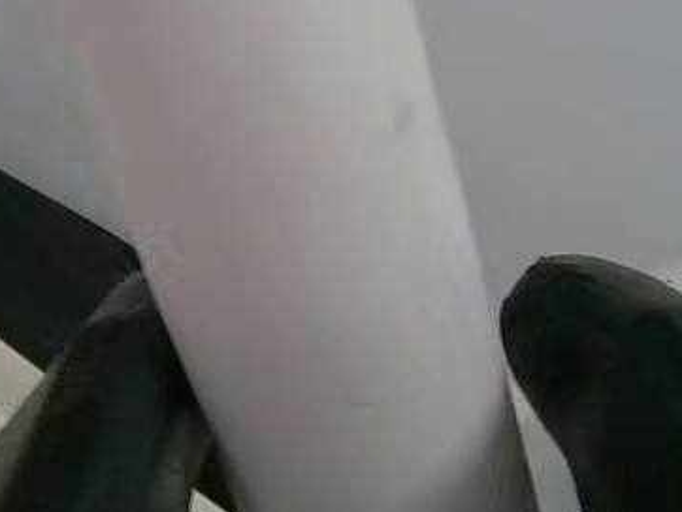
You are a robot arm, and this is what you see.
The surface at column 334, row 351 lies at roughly 2.7 in from the camera.
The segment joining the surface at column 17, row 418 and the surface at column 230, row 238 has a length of 0.9 in.
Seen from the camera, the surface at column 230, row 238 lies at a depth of 2.6 in.
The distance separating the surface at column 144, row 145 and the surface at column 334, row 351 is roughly 1.0 in.
